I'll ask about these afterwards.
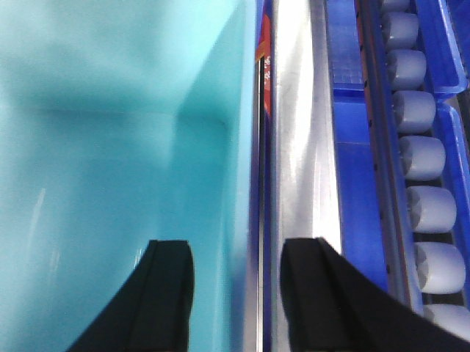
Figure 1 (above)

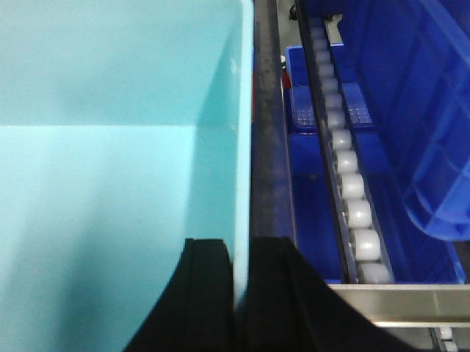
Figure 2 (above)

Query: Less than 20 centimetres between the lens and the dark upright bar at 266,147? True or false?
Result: false
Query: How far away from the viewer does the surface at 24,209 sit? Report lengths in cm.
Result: 22 centimetres from the camera.
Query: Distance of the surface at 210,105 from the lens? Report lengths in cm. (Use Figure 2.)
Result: 23 centimetres or so.
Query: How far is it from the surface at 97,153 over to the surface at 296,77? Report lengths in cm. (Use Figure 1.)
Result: 14 centimetres
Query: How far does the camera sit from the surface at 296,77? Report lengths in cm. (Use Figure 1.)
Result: It's about 26 centimetres away.
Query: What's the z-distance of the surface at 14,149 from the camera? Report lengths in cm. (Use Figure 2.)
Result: The depth is 24 centimetres.
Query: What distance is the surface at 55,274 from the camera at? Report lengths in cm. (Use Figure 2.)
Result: Around 21 centimetres.
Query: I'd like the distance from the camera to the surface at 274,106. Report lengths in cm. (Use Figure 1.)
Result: That's 24 centimetres.
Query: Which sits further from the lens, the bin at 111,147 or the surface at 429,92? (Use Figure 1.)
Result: I'd go with the surface at 429,92.
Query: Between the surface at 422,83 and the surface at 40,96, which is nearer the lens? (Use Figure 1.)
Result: The surface at 40,96 is in front.
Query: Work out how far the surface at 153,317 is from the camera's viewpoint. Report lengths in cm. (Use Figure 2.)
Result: Approximately 8 centimetres.
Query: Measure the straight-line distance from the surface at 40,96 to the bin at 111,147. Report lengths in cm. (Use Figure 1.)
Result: The distance is about 5 centimetres.
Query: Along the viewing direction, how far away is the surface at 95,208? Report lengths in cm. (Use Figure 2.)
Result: That's 21 centimetres.
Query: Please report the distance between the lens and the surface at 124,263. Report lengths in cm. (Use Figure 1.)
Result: Looks like 21 centimetres.
